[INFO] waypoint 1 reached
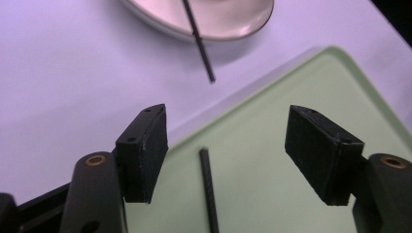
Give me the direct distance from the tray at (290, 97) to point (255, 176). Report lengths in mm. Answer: 99
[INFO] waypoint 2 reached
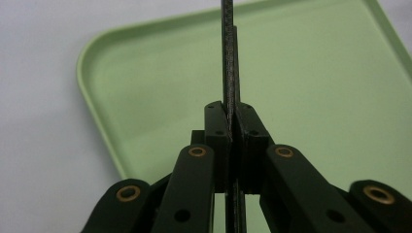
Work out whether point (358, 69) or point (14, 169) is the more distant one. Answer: point (358, 69)
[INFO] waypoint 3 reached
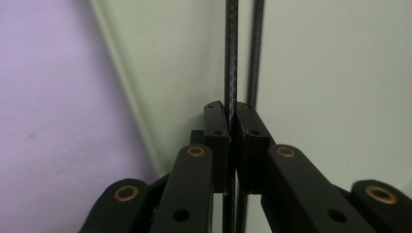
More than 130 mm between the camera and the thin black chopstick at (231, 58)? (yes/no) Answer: no
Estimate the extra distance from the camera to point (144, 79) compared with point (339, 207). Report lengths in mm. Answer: 48
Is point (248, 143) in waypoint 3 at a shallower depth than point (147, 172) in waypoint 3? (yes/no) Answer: yes
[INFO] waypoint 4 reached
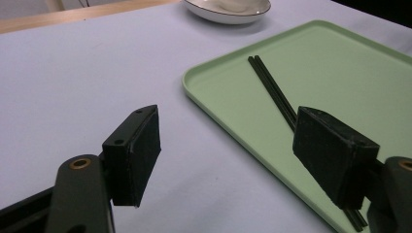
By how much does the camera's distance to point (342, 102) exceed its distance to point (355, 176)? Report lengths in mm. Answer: 203
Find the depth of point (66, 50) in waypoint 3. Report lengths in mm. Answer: 93
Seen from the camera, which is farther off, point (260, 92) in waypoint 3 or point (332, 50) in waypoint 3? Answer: point (332, 50) in waypoint 3
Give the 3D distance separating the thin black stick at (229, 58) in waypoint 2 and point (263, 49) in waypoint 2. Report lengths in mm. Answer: 118
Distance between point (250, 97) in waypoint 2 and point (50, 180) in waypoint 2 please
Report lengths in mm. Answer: 149
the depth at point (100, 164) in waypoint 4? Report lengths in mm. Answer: 69
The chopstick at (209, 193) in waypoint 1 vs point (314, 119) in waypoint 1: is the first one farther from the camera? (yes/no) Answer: yes
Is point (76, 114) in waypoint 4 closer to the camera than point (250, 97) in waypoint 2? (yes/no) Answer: no
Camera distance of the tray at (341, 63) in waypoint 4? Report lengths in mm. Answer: 346
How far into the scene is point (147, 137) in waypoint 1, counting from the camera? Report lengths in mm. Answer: 72
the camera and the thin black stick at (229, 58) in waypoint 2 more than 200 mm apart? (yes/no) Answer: no
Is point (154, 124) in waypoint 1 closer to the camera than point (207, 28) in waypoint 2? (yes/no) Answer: yes
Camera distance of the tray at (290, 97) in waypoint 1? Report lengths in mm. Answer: 227
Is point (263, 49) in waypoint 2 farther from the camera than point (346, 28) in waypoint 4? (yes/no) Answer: no
